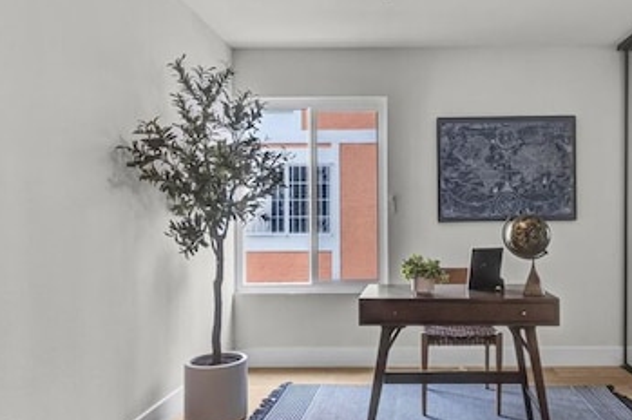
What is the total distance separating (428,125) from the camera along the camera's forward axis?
4158 millimetres

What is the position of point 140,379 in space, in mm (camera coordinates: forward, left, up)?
(3015, 883, -877)

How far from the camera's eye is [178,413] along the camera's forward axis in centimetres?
341

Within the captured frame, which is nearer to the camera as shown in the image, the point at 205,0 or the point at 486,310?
the point at 486,310

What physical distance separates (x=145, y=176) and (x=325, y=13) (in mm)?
1569

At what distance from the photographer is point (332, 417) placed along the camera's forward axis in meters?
3.21

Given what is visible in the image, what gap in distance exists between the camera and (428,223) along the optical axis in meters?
4.16

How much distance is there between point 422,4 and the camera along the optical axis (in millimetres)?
3309

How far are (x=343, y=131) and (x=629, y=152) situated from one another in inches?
86.4

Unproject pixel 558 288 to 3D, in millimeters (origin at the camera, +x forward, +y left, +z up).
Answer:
(3981, -1868, -605)

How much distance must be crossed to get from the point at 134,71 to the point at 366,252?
83.1 inches

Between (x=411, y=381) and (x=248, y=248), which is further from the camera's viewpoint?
(x=248, y=248)

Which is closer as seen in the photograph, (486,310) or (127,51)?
(486,310)

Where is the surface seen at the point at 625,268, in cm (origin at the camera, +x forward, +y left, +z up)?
(390, -237, -45)

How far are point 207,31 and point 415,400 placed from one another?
9.23 ft

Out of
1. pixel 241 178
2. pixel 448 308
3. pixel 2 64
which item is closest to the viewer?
pixel 2 64

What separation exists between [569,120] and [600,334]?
5.44 feet

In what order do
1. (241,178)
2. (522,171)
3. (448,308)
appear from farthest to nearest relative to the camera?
(522,171) > (241,178) > (448,308)

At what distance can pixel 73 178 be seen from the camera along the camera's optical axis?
97.7 inches

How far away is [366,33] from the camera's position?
3.89 m

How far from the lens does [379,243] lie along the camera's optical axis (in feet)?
13.8

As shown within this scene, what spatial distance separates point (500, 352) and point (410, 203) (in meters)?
1.53

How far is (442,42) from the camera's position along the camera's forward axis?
401cm
